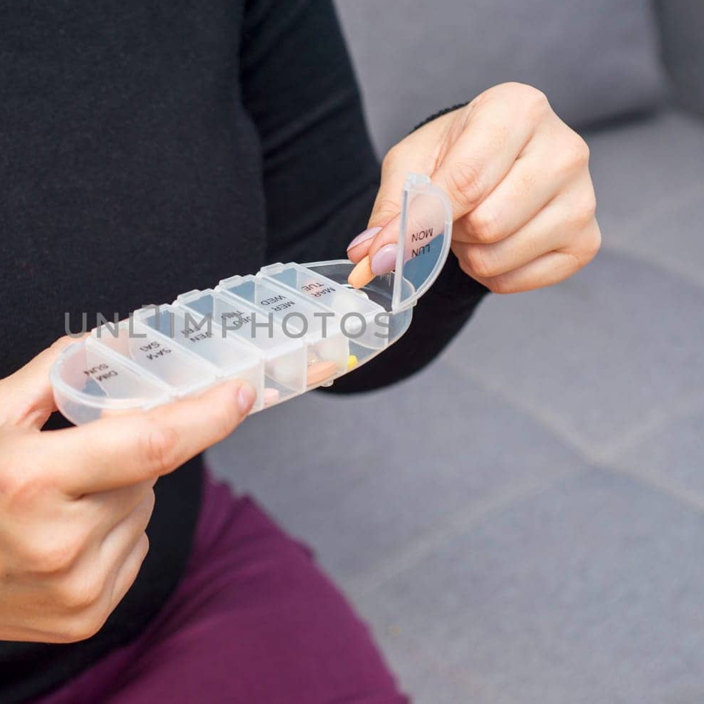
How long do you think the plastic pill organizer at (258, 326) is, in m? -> Approximately 0.15 metres
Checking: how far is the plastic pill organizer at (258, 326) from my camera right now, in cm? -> Approximately 55 centimetres
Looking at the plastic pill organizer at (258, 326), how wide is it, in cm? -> Approximately 5 centimetres
